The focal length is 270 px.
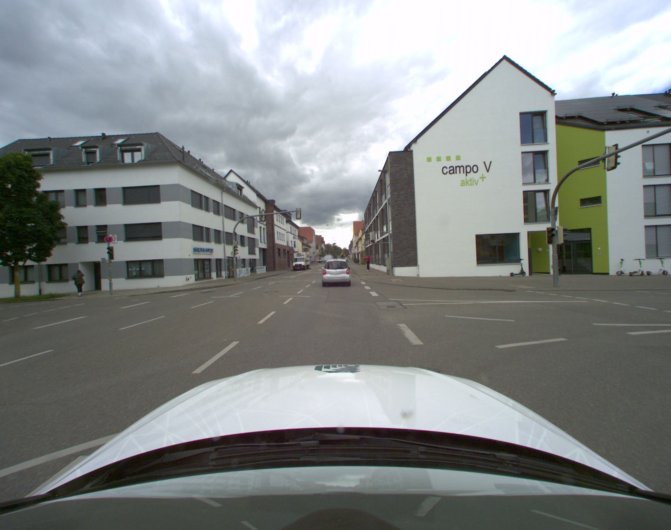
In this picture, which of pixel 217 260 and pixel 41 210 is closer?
pixel 41 210

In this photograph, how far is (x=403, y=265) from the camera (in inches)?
828

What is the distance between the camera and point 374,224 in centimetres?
3490

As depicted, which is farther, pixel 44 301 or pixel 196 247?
pixel 196 247

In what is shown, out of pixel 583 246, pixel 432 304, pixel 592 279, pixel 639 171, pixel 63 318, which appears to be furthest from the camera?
pixel 583 246

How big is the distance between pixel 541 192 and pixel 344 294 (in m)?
19.4

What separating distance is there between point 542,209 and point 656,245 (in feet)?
26.3

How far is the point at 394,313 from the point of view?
24.9 ft

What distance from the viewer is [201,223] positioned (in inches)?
924

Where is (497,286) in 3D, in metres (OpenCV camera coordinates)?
(8.19, 1.08, 13.94)

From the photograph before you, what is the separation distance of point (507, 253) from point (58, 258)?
115 ft

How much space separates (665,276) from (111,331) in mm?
28101

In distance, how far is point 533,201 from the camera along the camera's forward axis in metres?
22.4

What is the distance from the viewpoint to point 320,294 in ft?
39.6

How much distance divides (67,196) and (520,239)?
34.1m

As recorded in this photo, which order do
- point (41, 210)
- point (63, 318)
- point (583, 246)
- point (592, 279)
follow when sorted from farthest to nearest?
point (583, 246)
point (41, 210)
point (592, 279)
point (63, 318)

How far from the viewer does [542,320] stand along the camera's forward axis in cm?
638

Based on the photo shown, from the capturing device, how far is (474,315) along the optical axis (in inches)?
277

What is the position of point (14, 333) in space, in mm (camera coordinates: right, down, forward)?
(-8624, 1827, 7353)

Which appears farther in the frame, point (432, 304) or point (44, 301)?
point (44, 301)

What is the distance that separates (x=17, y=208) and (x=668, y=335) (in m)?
29.1

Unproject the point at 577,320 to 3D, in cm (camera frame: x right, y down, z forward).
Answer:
(547, 124, 628)

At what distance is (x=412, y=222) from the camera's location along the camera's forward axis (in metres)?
20.9
